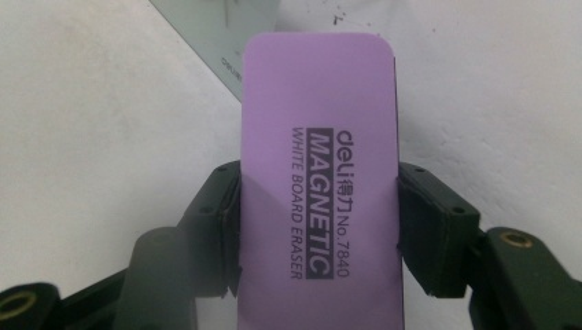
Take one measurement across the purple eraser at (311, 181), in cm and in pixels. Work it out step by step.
Real size ≈ 4.4 cm
Opposite edges: (242, 181), (396, 181)
Size in the image = 396 - 242 = 154 px
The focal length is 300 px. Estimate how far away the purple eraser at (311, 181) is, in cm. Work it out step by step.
Depth = focal length × real size / size in the image = 300 × 4.4 / 154 = 8.6 cm
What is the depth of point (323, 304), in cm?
8.3
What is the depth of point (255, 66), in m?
0.089
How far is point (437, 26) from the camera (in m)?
0.194
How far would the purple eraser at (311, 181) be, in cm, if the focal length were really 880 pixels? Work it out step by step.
Depth = focal length × real size / size in the image = 880 × 4.4 / 154 = 25.1 cm
